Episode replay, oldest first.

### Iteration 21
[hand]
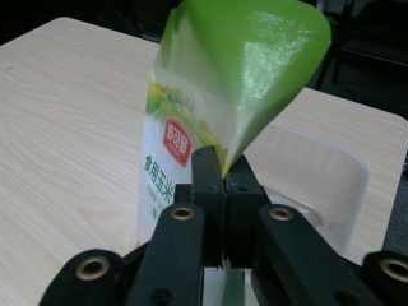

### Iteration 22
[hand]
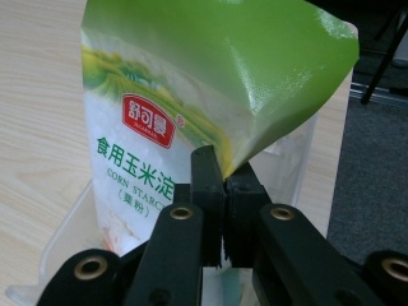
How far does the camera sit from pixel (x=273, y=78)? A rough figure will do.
9 cm
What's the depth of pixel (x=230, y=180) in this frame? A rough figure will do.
9 cm
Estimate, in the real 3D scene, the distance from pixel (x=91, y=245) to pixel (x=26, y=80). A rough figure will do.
27 cm
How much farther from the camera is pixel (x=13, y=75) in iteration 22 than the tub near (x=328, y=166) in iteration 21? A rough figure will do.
10 cm
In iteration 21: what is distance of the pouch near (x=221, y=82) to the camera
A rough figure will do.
9 cm
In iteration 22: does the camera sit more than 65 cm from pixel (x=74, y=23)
no
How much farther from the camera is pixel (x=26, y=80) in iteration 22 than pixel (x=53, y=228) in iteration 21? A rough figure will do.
6 cm
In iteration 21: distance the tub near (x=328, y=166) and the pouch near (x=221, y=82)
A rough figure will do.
22 cm
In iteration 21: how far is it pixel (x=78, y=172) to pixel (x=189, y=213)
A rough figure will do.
33 cm
